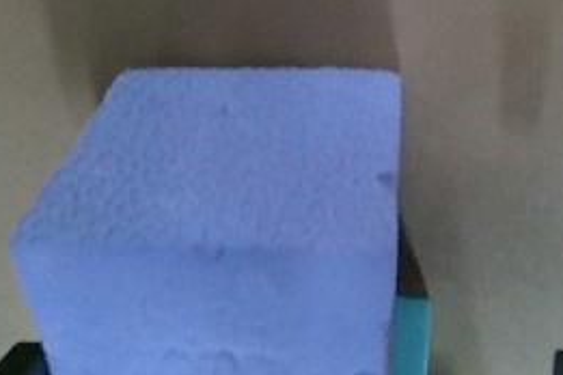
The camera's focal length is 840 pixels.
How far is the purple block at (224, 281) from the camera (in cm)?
13.1
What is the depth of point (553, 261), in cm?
18.3
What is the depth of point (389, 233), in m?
0.124
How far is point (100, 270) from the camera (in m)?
0.128
